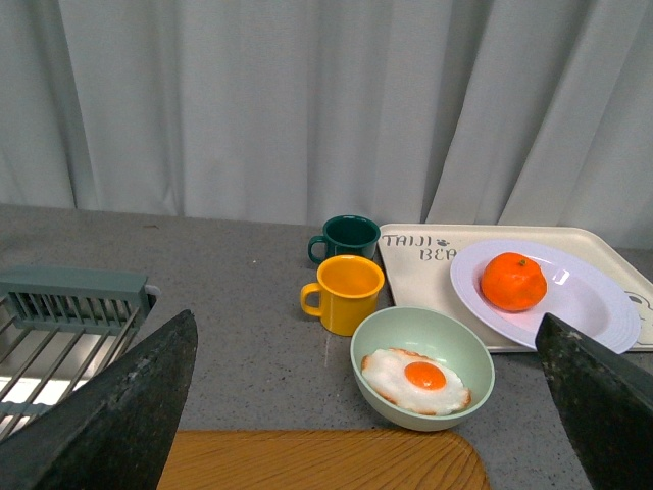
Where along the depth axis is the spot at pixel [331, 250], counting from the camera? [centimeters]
Roughly 53.4 centimeters from the viewpoint.
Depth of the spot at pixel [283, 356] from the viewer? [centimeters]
About 44.9 centimeters from the camera.
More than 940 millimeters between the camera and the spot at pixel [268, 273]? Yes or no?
No.
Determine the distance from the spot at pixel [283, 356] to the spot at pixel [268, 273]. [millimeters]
Best guess: 158 millimeters.
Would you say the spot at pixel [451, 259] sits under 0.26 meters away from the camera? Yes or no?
No.
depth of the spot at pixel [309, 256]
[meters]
Somewhere near 0.569 meters.
